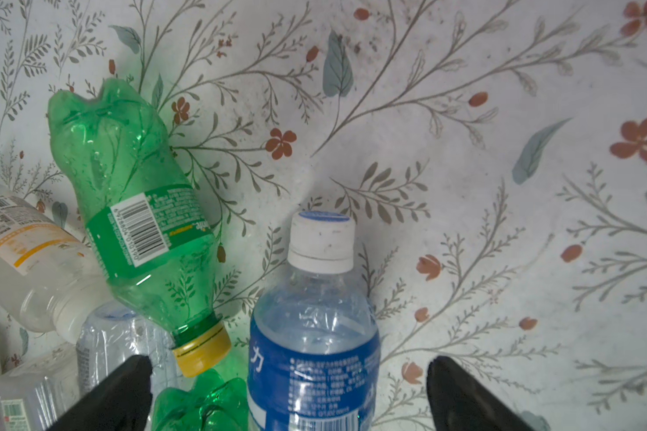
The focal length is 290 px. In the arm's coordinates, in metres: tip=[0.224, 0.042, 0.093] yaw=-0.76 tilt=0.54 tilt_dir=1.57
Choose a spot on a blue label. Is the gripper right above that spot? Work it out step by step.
Blue label: at (310, 394)
Spot straight below the gripper: (319, 325)
Gap right in the picture ≈ -0.001 m
Gap up in the picture ≈ -0.023 m
Picture right, in the arm's axes = (cos(yaw), sin(yaw)) = (cos(-0.76), sin(-0.76)) = (0.725, -0.689)
Picture up, in the arm's axes = (-sin(yaw), cos(yaw)) = (0.689, 0.725)
Move = gap right × picture right + gap up × picture up = -0.001 × (0.725, -0.689) + (-0.023) × (0.689, 0.725) = (-0.017, -0.016) m
Goal = tip + move = (0.224, 0.042) + (-0.017, -0.016) = (0.207, 0.026) m
Distance to move = √((-0.017)² + (-0.016)²) = 0.023 m
Lined up (within 0.02 m)? 0.023 ≥ 0.02, so no
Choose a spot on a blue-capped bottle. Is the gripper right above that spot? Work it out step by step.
Blue-capped bottle: at (313, 352)
Spot straight below the gripper: (319, 325)
Gap right in the picture ≈ 0.000 m
Gap up in the picture ≈ -0.008 m
Picture right, in the arm's axes = (cos(yaw), sin(yaw)) = (cos(-0.76), sin(-0.76)) = (0.725, -0.689)
Picture up, in the arm's axes = (-sin(yaw), cos(yaw)) = (0.689, 0.725)
Move = gap right × picture right + gap up × picture up = 0.000 × (0.725, -0.689) + (-0.008) × (0.689, 0.725) = (-0.006, -0.006) m
Goal = tip + move = (0.224, 0.042) + (-0.006, -0.006) = (0.218, 0.036) m
Distance to move = √((-0.006)² + (-0.006)²) = 0.008 m
Lined up (within 0.02 m)? 0.008 < 0.02, so yes
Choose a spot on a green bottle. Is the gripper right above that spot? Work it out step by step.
Green bottle: at (149, 231)
Spot straight below the gripper: (319, 325)
Gap right in the picture ≈ -0.088 m
Gap up in the picture ≈ 0.034 m
Picture right, in the arm's axes = (cos(yaw), sin(yaw)) = (cos(-0.76), sin(-0.76)) = (0.725, -0.689)
Picture up, in the arm's axes = (-sin(yaw), cos(yaw)) = (0.689, 0.725)
Move = gap right × picture right + gap up × picture up = -0.088 × (0.725, -0.689) + 0.034 × (0.689, 0.725) = (-0.040, 0.085) m
Goal = tip + move = (0.224, 0.042) + (-0.040, 0.085) = (0.184, 0.127) m
Distance to move = √((-0.040)² + 0.085²) = 0.094 m
Lined up (within 0.02 m)? 0.094 ≥ 0.02, so no
